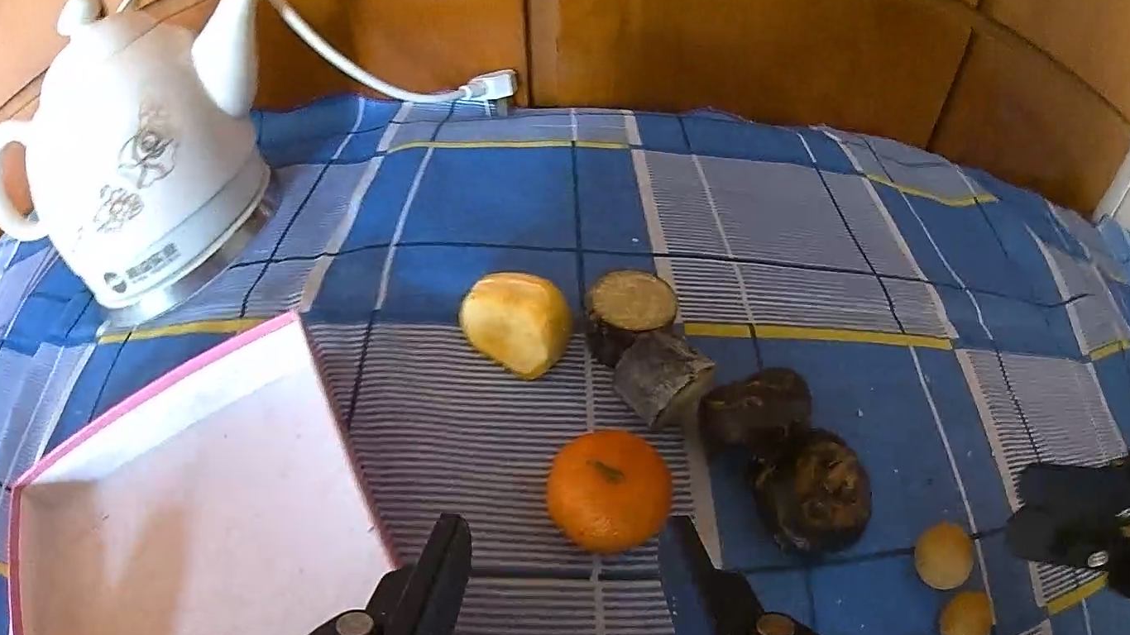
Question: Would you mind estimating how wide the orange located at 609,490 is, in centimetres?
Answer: 3.9 centimetres

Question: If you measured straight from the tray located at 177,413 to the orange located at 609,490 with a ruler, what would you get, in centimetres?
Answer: 18.5 centimetres

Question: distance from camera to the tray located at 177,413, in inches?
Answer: 6.9 inches

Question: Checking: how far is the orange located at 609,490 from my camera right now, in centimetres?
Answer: 14.6 centimetres

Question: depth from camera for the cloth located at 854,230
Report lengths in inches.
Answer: 10.7 inches

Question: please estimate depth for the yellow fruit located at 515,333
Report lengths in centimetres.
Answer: 19.4 centimetres

